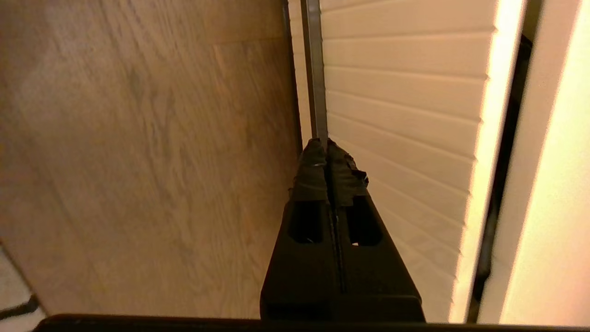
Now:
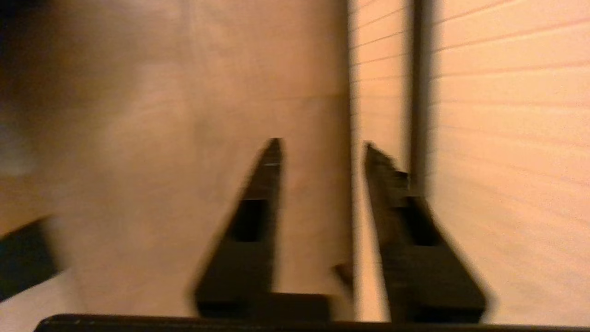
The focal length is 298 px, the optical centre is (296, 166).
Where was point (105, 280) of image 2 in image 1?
[52, 249]
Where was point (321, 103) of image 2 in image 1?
[260, 45]
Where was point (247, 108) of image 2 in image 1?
[181, 54]
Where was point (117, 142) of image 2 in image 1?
[35, 100]
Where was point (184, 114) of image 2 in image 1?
[110, 64]
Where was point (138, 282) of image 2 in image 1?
[91, 247]
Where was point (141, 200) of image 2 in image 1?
[77, 162]
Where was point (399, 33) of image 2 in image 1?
out of view
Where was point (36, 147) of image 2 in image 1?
out of view
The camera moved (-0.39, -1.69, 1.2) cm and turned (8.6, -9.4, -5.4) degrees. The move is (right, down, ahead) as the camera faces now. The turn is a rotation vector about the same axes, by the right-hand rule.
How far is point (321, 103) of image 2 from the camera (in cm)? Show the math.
Same point in image 1: (260, 45)
Lens distortion: small
With the camera's turn undone = (260, 45) rotated by (-8.6, 9.4, 5.4) degrees = (319, 94)
Shift in y = 94 − 103 = -9 px, too small to triangulate
Depth ≈ 51.5 cm
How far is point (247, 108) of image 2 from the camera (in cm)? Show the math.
Same point in image 1: (181, 54)
Lens distortion: small
With the camera's turn undone = (181, 54) rotated by (-8.6, 9.4, 5.4) degrees = (246, 99)
Shift in y = 99 − 108 = -9 px, too small to triangulate
Depth ≈ 47.8 cm
